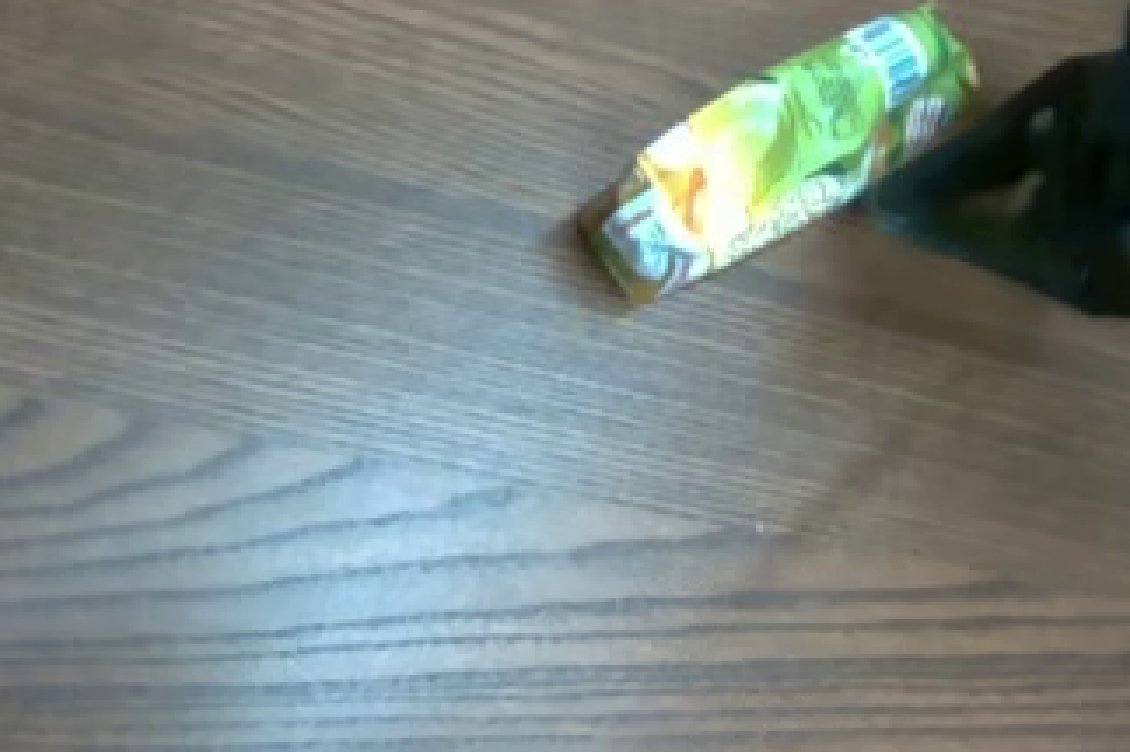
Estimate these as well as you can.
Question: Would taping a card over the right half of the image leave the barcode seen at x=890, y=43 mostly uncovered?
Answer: No.

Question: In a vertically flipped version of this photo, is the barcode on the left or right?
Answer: Right.

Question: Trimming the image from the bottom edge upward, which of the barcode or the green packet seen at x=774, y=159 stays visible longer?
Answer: The barcode.

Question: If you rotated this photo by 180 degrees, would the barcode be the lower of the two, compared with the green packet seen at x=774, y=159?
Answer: Yes.

